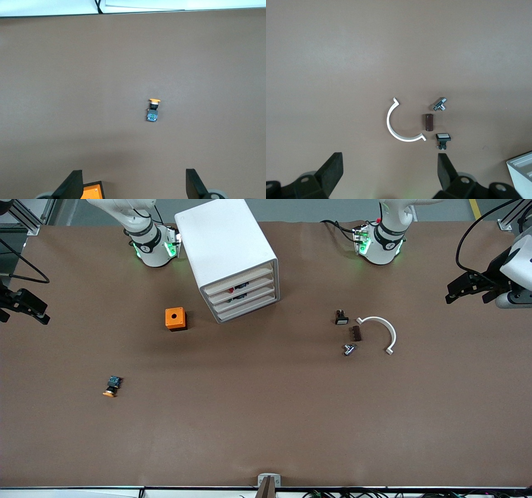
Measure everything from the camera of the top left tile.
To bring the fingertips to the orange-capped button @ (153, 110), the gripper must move 4.2 centimetres to the right, 0.3 centimetres up and 44.2 centimetres forward.
